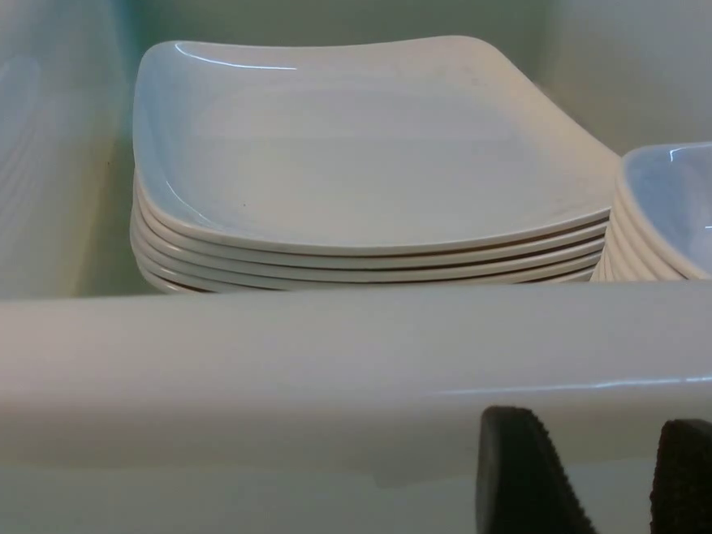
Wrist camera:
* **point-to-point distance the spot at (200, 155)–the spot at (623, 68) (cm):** 26
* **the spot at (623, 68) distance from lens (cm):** 45
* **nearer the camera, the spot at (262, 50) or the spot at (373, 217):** spot at (373, 217)
